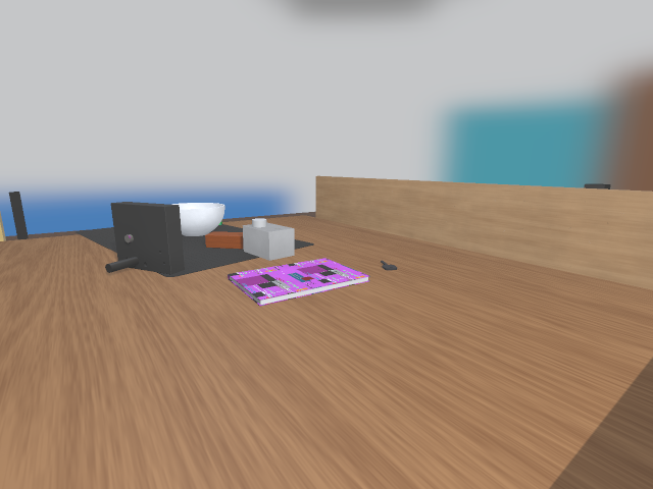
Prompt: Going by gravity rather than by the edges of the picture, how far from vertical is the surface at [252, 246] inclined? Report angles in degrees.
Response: 0 degrees

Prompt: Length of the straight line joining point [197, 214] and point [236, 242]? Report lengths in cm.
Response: 16 centimeters

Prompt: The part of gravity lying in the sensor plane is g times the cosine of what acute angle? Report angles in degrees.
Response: 13 degrees

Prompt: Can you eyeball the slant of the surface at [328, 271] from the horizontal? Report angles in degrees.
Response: 0 degrees

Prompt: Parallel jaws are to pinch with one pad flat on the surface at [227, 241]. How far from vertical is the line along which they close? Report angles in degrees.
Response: 90 degrees

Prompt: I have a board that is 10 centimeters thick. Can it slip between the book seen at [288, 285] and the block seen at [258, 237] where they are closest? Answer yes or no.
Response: No

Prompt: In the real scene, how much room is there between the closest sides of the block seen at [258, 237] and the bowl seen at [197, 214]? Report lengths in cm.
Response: 17 centimeters

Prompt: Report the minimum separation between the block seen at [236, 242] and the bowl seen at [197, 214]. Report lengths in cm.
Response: 7 centimeters

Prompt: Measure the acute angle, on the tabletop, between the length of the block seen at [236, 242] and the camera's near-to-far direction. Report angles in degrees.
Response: 84 degrees

